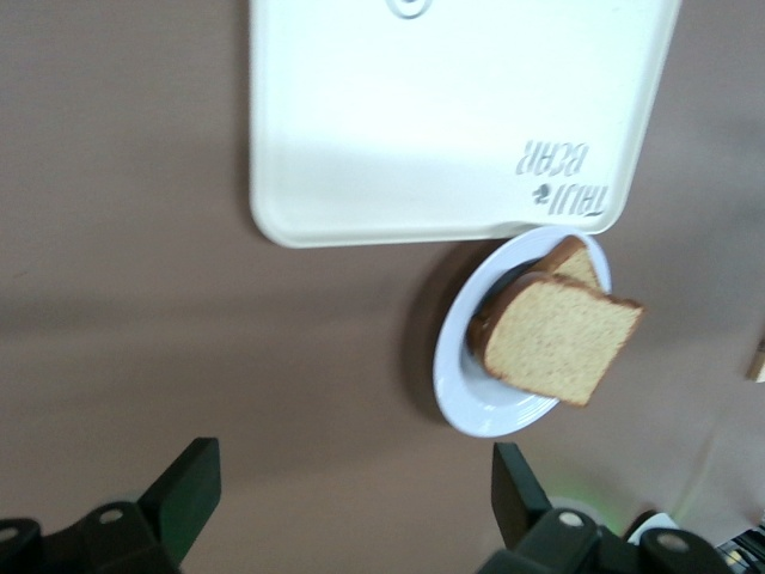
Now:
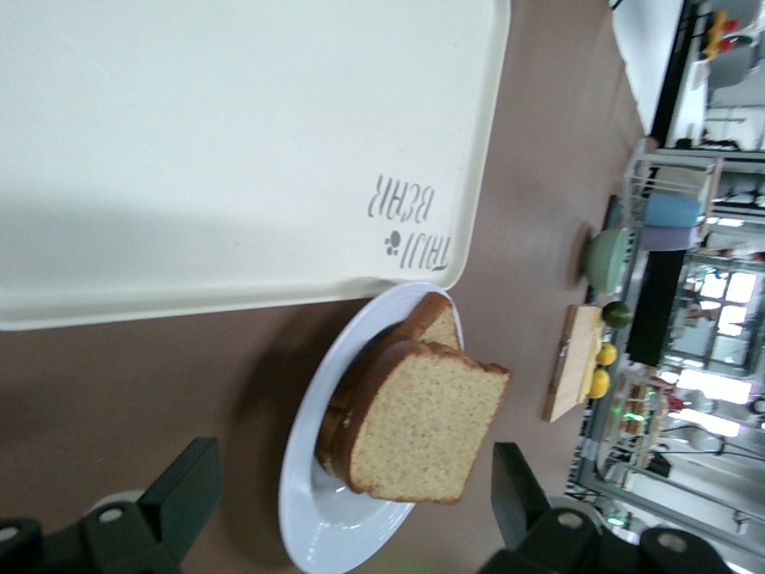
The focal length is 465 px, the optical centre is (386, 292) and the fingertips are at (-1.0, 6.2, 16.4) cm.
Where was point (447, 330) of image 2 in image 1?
[583, 267]
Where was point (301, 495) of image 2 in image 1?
[452, 375]
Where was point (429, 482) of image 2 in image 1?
[554, 384]
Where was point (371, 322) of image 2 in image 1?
[510, 256]
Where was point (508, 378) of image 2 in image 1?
[641, 312]
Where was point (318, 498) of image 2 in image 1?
[468, 381]
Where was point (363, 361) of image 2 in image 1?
[504, 284]
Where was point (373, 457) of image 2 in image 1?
[504, 353]
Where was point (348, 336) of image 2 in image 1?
[488, 265]
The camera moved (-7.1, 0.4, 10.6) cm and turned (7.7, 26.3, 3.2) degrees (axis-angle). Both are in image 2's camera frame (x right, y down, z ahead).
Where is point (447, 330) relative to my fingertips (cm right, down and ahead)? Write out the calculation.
Same point in image 1: (583, 267)
Lens distortion: small
Without the rotation = (583, 267) rotated by (-7.7, -26.3, -3.2) degrees = (359, 326)
Disparity in x = 359 − 447 = -88 px
Pixels from centre = 359 − 386 = -27 px
Depth = (focal length × move right − pixels from centre × move ahead) / disparity = (465 × (-7.1) − (-27) × 10.6) / (-88) = (-3301.5 − (-286.2)) / (-88) = -3015.3 / (-88) = 34.3 cm
Right of the camera = (x − centre x) × depth / focal length = (447 − 386) × 34.3 / 465 = 4.5 cm
Down from the camera = (y − centre y) × depth / focal length = (330 − 292) × 34.3 / 465 = 2.8 cm
Offset = (right, down, depth) − fingertips = (4.5, 2.8, 34.3) − (-1.0, 6.2, 16.4) = (5.5, -3.4, 17.9) cm
Between the fingers? no
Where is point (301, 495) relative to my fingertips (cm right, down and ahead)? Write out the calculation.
Same point in image 1: (452, 375)
Lens distortion: small
Without the rotation = (452, 375) rotated by (-7.7, -26.3, -3.2) degrees = (238, 450)
Disparity in x = 238 − 301 = -63 px
Pixels from centre = 238 − 386 = -148 px
Depth = (focal length × move right − pixels from centre × move ahead) / disparity = (465 × (-7.1) − (-148) × 10.6) / (-63) = (-3301.5 − (-1568.8)) / (-63) = -1732.7 / (-63) = 27.5 cm
Right of the camera = (x − centre x) × depth / focal length = (301 − 386) × 27.5 / 465 = -5.0 cm
Down from the camera = (y − centre y) × depth / focal length = (495 − 292) × 27.5 / 465 = 12.0 cm
Offset = (right, down, depth) − fingertips = (-5.0, 12.0, 27.5) − (-1.0, 6.2, 16.4) = (-4.0, 5.8, 11.1) cm
Between the fingers? no
